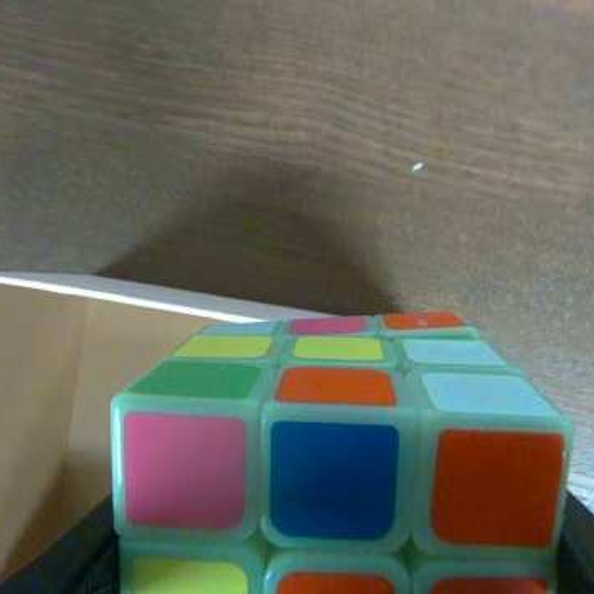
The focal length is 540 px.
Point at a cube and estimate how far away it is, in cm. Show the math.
Pixel: (339, 410)
Edge pixels: (262, 455), (414, 461)
Size in the image = √((414 − 262)² + (461 − 455)²) = 152 px
Actual size ≈ 1.8 cm
Distance = focal length × actual size ÷ size in the image = 540 × 1.8 ÷ 152 = 6.4 cm
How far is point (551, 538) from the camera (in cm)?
6.6
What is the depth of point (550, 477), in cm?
6.4
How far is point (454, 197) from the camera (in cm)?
29.1
